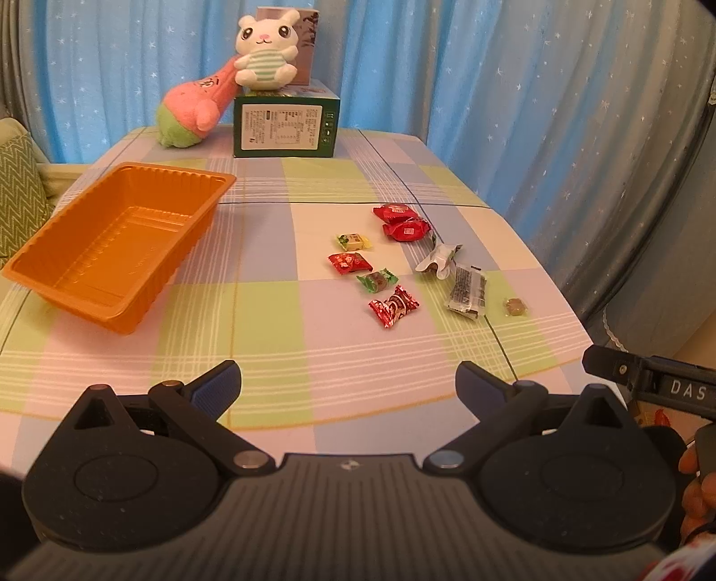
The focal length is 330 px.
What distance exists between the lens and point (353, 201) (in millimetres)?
537

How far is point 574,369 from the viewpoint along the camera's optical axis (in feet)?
1.106

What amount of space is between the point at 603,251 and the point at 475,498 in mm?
1484

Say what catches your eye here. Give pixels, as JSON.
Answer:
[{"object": "empty orange tray", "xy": [58, 267]}]

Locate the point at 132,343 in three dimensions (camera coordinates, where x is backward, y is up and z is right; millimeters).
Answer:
(-279, -62, -217)

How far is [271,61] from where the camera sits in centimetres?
51.7

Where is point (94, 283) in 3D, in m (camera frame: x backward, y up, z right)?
(-0.322, -0.002, -0.312)

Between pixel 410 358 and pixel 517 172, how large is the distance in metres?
0.944

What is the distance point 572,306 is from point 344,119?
126.7 centimetres

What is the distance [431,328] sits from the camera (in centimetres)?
36.1

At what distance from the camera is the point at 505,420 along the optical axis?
0.232 feet

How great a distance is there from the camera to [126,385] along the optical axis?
247mm

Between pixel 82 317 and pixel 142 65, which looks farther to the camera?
pixel 142 65

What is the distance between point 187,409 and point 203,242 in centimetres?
37.4

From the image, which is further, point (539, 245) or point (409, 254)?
point (539, 245)

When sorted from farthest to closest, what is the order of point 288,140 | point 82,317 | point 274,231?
point 288,140, point 274,231, point 82,317

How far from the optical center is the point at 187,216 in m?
0.440

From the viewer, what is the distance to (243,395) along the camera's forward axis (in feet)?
0.885
